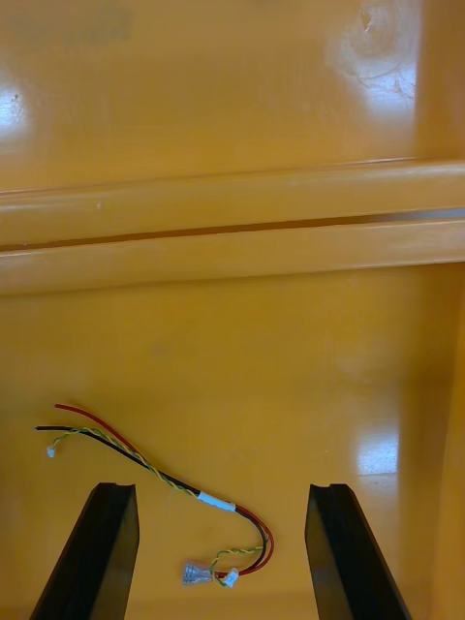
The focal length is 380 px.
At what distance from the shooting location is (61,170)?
181 mm

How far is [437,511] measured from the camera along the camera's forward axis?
238mm

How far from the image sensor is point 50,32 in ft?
0.540

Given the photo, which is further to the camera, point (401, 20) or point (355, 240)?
point (401, 20)

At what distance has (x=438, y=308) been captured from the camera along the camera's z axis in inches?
7.93

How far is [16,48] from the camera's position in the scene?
166mm

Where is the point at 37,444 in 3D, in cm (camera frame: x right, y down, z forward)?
(-10.9, 7.9, 22.2)

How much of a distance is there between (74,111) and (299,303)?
142 mm

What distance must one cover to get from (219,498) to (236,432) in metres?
0.048

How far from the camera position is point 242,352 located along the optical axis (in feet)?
0.680

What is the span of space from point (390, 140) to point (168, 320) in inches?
5.51

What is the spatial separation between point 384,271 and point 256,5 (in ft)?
0.443

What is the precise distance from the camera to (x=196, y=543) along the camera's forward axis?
243mm

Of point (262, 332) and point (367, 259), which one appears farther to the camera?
point (262, 332)

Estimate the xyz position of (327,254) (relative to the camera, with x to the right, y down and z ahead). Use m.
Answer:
(0.037, -0.020, 0.136)

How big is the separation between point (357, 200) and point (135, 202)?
0.074m

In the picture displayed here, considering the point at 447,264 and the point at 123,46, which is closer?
the point at 123,46

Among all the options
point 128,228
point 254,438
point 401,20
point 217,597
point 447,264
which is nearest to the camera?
point 128,228

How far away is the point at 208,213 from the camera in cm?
12.7

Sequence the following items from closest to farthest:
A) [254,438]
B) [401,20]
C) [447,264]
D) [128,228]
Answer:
1. [128,228]
2. [401,20]
3. [447,264]
4. [254,438]

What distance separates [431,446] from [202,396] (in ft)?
0.457

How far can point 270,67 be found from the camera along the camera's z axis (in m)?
0.170

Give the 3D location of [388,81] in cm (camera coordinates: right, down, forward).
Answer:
(7.5, -10.4, 17.2)
